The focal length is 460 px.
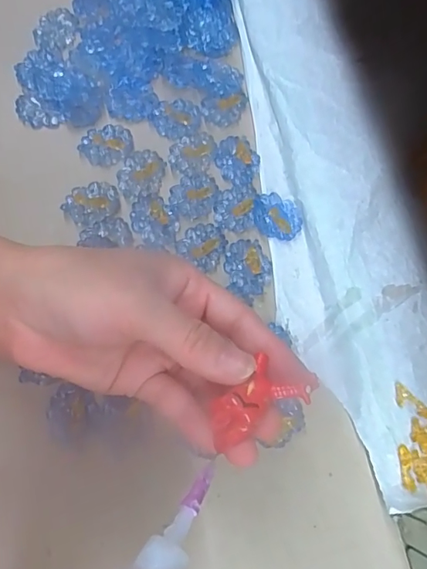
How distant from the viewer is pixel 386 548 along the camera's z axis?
28.8 cm

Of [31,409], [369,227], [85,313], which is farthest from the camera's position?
[369,227]

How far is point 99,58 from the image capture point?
12.46 inches

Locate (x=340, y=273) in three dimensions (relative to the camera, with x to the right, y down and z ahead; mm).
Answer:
(85, -8, 310)

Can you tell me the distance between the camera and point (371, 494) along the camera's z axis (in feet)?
0.964

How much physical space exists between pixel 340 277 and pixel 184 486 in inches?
6.47

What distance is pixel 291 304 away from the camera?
0.315 meters

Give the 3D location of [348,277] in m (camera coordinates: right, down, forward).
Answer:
(0.091, -0.005, 0.310)

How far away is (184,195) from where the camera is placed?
32.0 centimetres

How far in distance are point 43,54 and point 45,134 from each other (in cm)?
6.8

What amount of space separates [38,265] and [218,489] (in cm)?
18.0

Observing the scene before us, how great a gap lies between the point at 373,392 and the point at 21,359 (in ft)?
0.685

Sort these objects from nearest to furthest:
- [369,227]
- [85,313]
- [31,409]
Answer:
[85,313] → [31,409] → [369,227]

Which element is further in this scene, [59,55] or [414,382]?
[59,55]

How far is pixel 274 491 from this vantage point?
0.949ft

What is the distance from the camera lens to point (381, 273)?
31.1cm

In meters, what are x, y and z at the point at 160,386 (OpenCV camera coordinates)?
(-0.025, 0.046, 0.215)

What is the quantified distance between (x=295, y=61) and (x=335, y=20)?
0.169 feet

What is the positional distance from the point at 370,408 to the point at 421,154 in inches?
7.19

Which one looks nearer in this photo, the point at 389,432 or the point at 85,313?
the point at 85,313

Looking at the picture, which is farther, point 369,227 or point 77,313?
point 369,227

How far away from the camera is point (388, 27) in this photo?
1.155ft

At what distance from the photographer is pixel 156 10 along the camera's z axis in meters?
0.335
